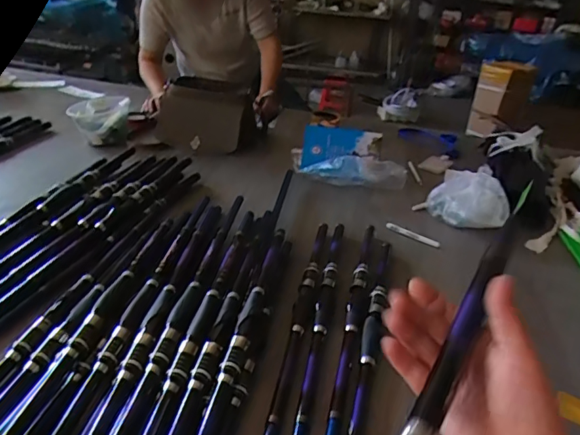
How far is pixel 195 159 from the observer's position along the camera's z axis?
4.462ft

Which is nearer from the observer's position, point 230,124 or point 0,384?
point 0,384

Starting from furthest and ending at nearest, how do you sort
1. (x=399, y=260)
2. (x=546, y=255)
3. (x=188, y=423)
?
1. (x=546, y=255)
2. (x=399, y=260)
3. (x=188, y=423)

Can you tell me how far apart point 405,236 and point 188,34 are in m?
1.155

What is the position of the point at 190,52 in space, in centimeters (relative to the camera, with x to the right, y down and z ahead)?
(-36.5, -60.7, 182.0)

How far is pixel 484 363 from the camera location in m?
0.329

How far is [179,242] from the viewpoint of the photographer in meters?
0.879

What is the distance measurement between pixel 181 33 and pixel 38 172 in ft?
2.786

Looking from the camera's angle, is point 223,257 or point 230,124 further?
point 230,124

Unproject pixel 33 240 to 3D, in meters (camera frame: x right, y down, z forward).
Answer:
(-0.452, 0.040, 0.873)

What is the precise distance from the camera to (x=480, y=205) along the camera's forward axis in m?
1.111

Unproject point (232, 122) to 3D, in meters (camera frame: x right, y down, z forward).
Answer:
(-0.162, -0.267, 1.388)

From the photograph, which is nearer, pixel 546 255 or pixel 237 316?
pixel 237 316

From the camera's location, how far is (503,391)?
0.305m

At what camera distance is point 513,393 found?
0.983 ft

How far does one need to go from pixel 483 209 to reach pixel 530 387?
0.868 m

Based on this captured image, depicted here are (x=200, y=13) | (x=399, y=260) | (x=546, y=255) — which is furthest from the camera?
(x=200, y=13)

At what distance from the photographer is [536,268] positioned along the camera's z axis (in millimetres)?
1023

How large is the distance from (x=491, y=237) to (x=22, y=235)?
0.954 metres

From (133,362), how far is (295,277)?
1.060ft

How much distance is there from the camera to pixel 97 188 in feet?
3.468

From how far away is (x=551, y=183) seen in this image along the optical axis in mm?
1432

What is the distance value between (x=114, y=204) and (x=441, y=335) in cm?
78.0
